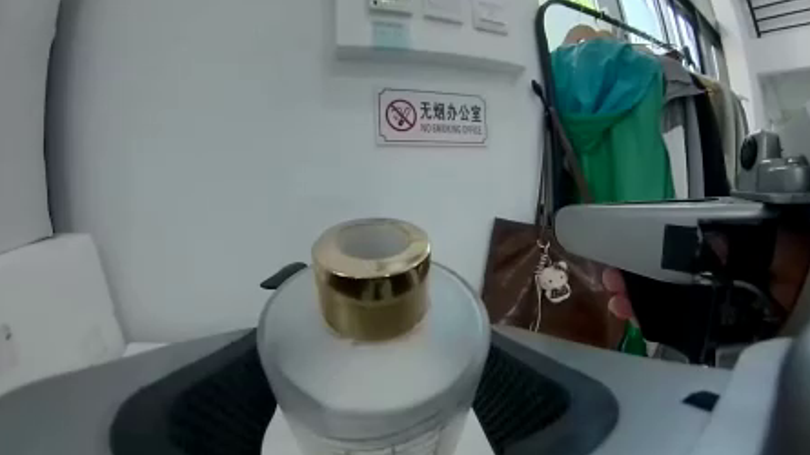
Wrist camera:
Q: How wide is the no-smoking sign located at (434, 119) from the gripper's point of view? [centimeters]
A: approximately 11.4 centimeters
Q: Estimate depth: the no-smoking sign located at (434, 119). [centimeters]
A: approximately 54.0 centimeters
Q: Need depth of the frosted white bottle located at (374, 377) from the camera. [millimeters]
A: approximately 71 millimeters
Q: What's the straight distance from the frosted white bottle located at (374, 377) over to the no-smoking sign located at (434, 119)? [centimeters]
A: approximately 53.1 centimeters
